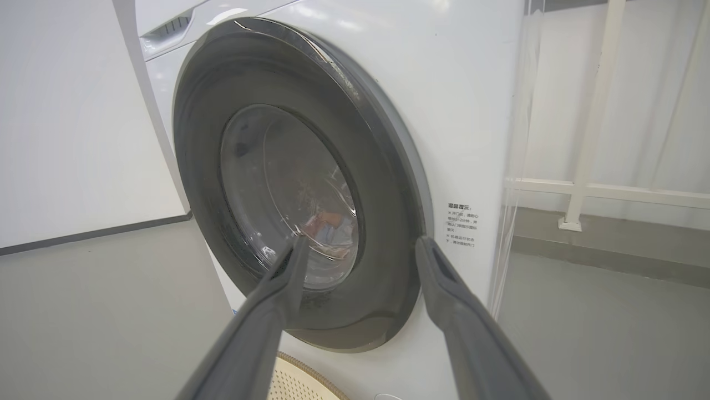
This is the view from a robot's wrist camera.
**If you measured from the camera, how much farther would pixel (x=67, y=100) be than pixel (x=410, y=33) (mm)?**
952mm

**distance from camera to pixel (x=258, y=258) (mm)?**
496mm

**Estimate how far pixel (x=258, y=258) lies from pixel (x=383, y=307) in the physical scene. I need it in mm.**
272mm

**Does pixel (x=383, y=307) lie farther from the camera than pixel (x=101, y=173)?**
no

